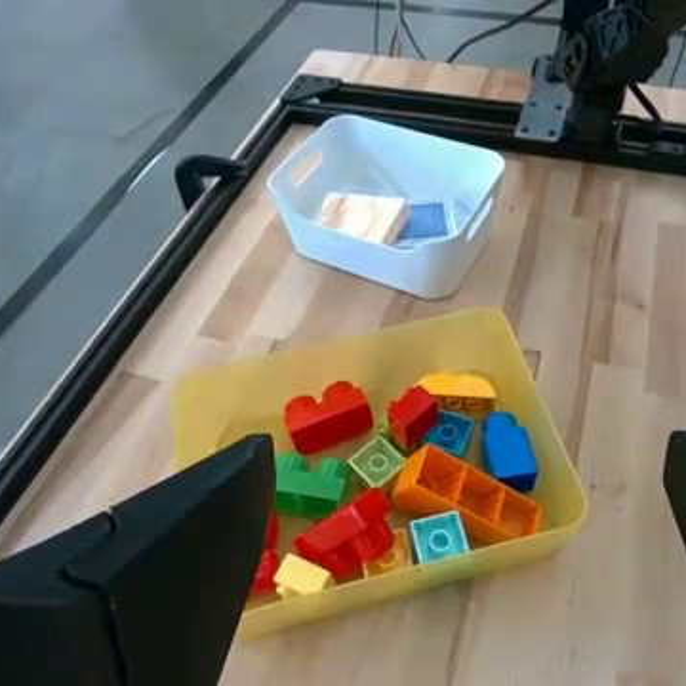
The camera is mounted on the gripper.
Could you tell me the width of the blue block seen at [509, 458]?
roughly 3.5 centimetres
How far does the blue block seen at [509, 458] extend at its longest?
Looks like 5.5 centimetres.
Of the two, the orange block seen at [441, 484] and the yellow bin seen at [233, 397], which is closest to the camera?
Going with the orange block.
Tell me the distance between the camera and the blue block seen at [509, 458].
The blue block seen at [509, 458] sits about 43.9 centimetres away.
